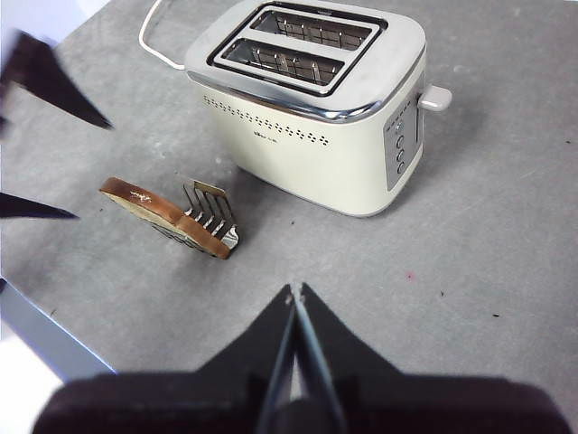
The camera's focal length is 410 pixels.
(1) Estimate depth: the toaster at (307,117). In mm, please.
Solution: About 374 millimetres
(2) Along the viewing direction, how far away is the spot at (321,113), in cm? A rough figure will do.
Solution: About 36 centimetres
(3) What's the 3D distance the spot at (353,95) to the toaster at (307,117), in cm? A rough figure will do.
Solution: About 5 centimetres
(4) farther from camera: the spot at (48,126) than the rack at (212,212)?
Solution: Yes
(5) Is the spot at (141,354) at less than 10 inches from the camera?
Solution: No
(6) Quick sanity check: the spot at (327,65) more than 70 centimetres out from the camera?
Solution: No
